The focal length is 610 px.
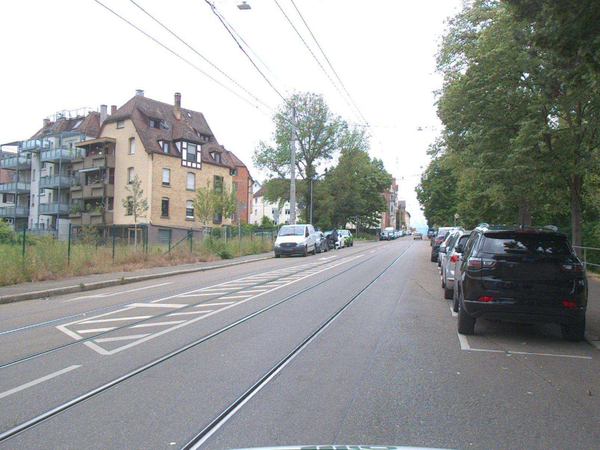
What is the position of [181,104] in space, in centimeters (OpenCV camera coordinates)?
(-1380, -1330, 7074)

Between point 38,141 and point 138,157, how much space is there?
17324 mm

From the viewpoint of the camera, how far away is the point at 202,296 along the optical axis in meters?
13.9

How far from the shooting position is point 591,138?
1971 centimetres

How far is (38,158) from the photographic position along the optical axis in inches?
3017

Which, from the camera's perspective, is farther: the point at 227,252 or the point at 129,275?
the point at 227,252

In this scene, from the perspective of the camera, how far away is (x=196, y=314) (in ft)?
36.0

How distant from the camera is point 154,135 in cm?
6498

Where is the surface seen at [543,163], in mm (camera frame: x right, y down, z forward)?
(9281, -2246, 22836)

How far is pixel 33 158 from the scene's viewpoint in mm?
77195

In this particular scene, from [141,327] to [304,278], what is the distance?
9.40m

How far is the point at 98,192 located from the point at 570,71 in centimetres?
5895

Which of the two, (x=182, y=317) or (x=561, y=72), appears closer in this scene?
(x=182, y=317)

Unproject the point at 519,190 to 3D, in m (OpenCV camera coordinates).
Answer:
(7.68, -1.14, 20.91)

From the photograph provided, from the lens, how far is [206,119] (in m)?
74.9

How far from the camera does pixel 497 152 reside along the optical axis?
839 inches

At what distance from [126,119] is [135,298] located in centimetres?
5541

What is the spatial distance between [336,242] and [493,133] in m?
24.6

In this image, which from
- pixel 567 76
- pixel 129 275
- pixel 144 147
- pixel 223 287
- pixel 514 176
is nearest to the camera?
pixel 567 76

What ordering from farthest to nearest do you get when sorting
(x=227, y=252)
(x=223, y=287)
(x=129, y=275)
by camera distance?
1. (x=227, y=252)
2. (x=129, y=275)
3. (x=223, y=287)

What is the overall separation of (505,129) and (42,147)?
63.5 m

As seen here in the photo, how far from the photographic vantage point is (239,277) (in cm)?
1936

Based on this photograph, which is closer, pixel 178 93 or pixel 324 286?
pixel 324 286
